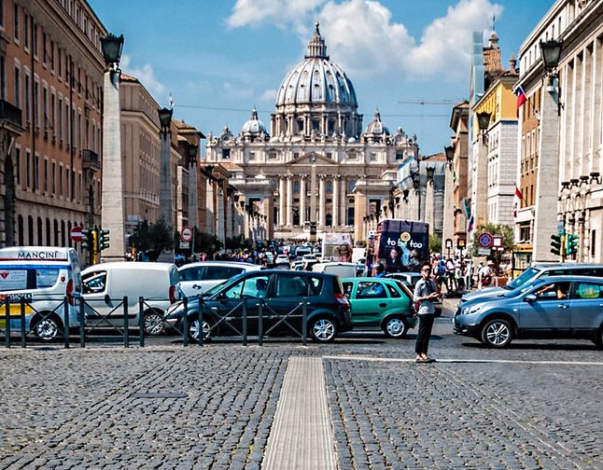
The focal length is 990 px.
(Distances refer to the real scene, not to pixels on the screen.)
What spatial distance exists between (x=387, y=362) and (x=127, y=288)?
8339 mm

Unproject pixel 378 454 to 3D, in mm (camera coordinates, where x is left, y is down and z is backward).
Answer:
(-647, 1847, -8200)

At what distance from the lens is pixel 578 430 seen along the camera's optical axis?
372 inches

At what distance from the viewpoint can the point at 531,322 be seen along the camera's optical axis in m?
18.9

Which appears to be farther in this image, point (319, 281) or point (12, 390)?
point (319, 281)

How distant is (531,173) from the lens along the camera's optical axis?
61207 mm

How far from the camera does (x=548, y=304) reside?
62.1ft

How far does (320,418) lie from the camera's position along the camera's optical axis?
9.93 m

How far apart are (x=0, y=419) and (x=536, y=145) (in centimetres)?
5252

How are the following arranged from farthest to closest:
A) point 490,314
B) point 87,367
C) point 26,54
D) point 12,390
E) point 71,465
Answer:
point 26,54 → point 490,314 → point 87,367 → point 12,390 → point 71,465

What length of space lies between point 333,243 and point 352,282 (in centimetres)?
5589

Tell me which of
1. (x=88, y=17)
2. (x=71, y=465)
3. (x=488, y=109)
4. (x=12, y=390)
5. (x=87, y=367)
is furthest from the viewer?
(x=488, y=109)

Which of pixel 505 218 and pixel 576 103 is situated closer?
pixel 576 103

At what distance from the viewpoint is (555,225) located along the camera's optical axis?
33240 millimetres

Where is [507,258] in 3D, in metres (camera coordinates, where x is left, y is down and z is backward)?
(-11.42, 1.32, -54.48)

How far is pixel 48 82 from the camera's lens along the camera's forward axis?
5090 cm

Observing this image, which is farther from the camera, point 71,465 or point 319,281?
point 319,281

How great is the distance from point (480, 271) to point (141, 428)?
30653mm

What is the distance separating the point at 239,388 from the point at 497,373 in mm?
4268

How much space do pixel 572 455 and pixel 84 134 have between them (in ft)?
185

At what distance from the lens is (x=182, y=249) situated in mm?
54877

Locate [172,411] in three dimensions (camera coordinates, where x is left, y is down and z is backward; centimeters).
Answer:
(137, 187, -1036)

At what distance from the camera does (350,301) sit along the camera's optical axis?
21563 mm
